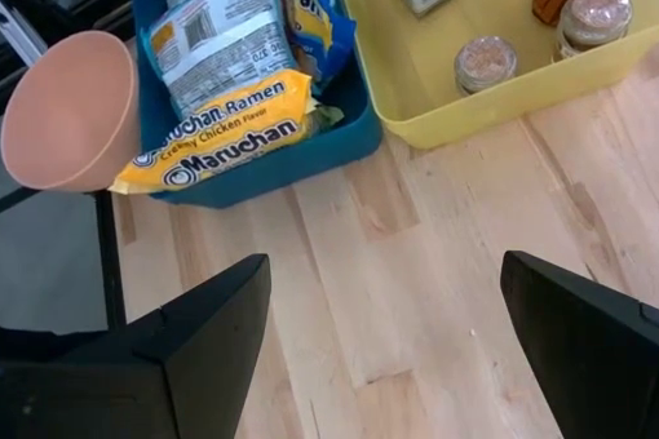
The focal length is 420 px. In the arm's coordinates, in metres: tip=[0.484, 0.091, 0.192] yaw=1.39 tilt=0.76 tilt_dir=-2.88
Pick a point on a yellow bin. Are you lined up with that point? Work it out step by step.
Yellow bin: at (411, 45)
Going straight down, the gripper lands at: (481, 312)
Error right in the picture ≈ -0.037 m
Error up in the picture ≈ 0.217 m
Picture right, in the arm's axes = (cos(yaw), sin(yaw)) = (cos(1.39), sin(1.39)) = (0.180, 0.984)
Picture up, in the arm's axes = (-sin(yaw), cos(yaw)) = (-0.984, 0.180)
Move = error right × picture right + error up × picture up = -0.037 × (0.180, 0.984) + 0.217 × (-0.984, 0.180) = (-0.220, 0.003) m
Target = tip + move = (0.484, 0.091) + (-0.220, 0.003) = (0.264, 0.094) m
Length of the move = √((-0.220)² + 0.003²) = 0.220 m
Lined up (within 0.02 m)? 0.220 ≥ 0.02, so no
